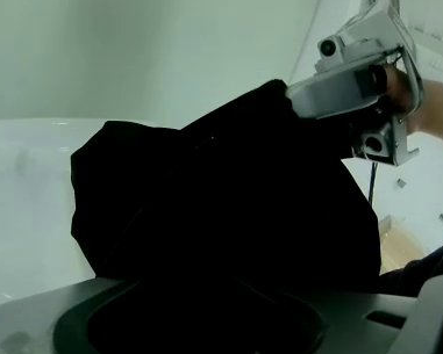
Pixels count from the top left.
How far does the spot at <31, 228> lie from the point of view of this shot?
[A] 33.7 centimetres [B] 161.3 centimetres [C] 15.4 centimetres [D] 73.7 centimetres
[C] 15.4 centimetres
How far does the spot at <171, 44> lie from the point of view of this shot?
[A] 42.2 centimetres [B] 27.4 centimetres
[A] 42.2 centimetres
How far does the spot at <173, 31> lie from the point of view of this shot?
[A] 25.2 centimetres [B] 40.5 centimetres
[B] 40.5 centimetres
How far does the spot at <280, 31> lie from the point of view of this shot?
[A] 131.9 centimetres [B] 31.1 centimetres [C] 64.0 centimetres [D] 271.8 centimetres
[C] 64.0 centimetres
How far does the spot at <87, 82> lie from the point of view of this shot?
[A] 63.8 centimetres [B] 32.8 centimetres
[B] 32.8 centimetres
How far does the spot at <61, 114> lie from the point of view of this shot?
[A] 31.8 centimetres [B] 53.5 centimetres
[A] 31.8 centimetres
